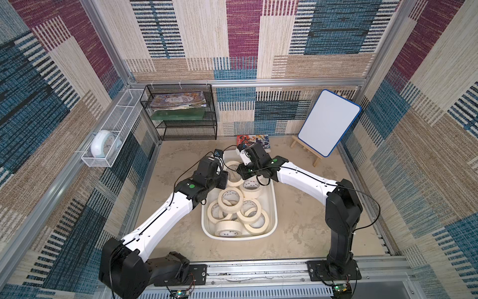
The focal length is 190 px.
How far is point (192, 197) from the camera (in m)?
0.535
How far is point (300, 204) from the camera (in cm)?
94.1
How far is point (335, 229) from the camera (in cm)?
51.8
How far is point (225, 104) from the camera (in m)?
1.095
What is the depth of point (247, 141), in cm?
119.7
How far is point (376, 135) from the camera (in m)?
0.937
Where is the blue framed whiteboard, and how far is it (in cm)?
(330, 114), 87.7 cm
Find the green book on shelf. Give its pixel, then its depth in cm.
(192, 113), 104.1 cm
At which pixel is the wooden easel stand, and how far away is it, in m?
(301, 143), 1.088 m
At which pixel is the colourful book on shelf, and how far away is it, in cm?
(191, 99), 87.8 cm
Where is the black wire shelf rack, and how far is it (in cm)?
(187, 110), 82.9 cm
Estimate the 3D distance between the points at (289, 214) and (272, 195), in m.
0.132
